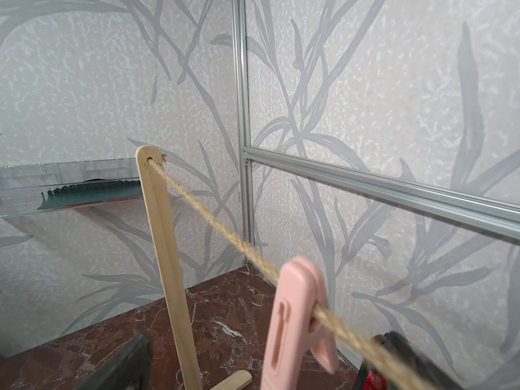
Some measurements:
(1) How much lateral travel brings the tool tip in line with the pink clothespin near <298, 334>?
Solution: right 0.4 in
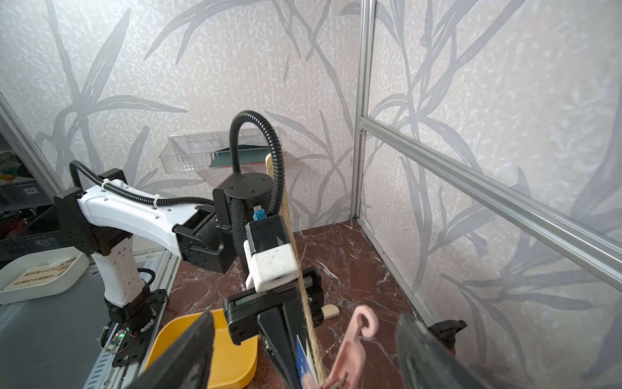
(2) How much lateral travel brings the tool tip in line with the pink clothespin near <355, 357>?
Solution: right 1.0 in
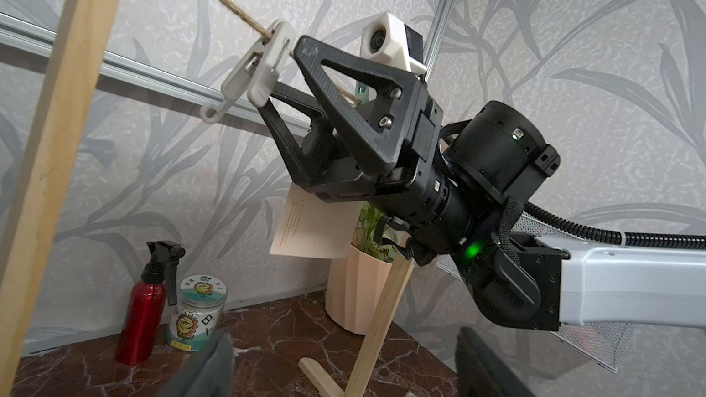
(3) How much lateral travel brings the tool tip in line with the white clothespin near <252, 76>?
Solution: left 2.2 in
